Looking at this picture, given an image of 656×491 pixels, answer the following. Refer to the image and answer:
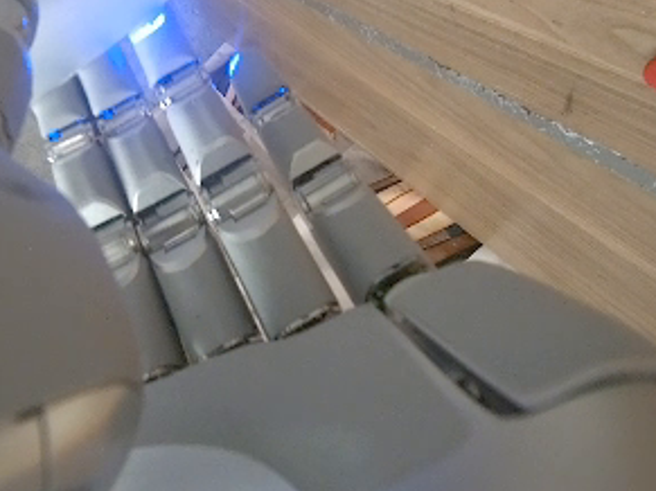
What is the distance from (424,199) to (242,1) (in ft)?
1.250

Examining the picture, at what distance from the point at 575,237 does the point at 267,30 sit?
489mm

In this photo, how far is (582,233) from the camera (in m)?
0.481

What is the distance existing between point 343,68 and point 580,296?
337 millimetres

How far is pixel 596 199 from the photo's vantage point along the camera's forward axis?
0.433m

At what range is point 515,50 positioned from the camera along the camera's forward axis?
38.1cm

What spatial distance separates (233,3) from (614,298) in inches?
24.54

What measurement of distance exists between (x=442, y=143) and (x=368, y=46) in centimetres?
12.1

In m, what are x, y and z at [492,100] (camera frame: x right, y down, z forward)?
(0.127, -0.109, 0.442)

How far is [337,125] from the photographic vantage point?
2.607ft

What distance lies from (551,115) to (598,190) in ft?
0.212

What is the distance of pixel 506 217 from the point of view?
0.571m

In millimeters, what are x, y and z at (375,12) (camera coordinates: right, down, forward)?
(40, -200, 483)

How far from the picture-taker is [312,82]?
0.747 metres

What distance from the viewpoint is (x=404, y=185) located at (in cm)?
73.6

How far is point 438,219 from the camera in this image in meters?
0.708

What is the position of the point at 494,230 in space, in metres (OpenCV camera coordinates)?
(0.177, -0.016, 0.616)

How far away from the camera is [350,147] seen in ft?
2.624
